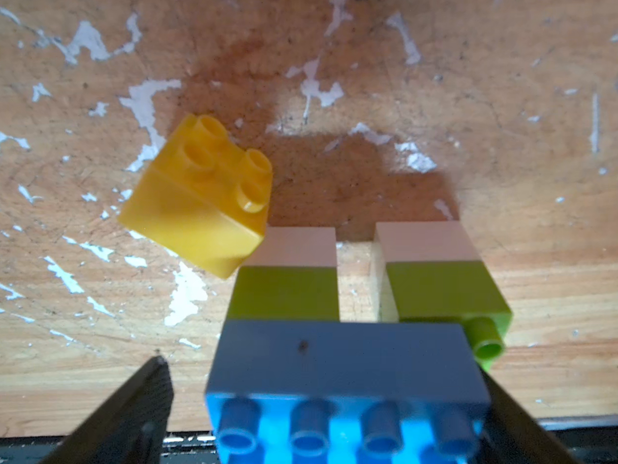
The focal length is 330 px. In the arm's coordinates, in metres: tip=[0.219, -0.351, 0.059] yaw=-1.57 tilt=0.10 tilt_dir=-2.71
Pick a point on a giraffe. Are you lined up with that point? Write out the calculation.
Giraffe: at (355, 348)
Going straight down, the gripper lands at: (307, 373)
Error right in the image ~ 0.012 m
Error up in the image ~ 0.019 m
Image right, in the arm's axes = (cos(yaw), sin(yaw)) = (cos(-1.57), sin(-1.57)) = (0.001, -1.000)
Image up, in the arm's axes = (-sin(yaw), cos(yaw)) = (1.000, 0.001)
Move = error right * image right + error up * image up = 0.012 * (0.001, -1.000) + 0.019 * (1.000, 0.001) = (0.019, -0.012) m
New position = tip + move = (0.219, -0.351) + (0.019, -0.012) = (0.238, -0.363) m
Length of the move = sqrt(0.019**2 + (-0.012)**2) = 0.022 m
Lined up (within 0.02 m)? 0.022 >= 0.02, so no
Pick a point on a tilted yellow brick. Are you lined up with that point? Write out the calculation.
Tilted yellow brick: at (199, 200)
Going straight down, the gripper lands at: (307, 373)
Error right in the image ~ -0.025 m
Error up in the image ~ 0.049 m
Image right, in the arm's axes = (cos(yaw), sin(yaw)) = (cos(-1.57), sin(-1.57)) = (0.001, -1.000)
Image up, in the arm's axes = (-sin(yaw), cos(yaw)) = (1.000, 0.001)
Move = error right * image right + error up * image up = -0.025 * (0.001, -1.000) + 0.049 * (1.000, 0.001) = (0.049, 0.025) m
New position = tip + move = (0.219, -0.351) + (0.049, 0.025) = (0.268, -0.326) m
Length of the move = sqrt(0.049**2 + 0.025**2) = 0.055 m
Lined up (within 0.02 m)? 0.055 >= 0.02, so no
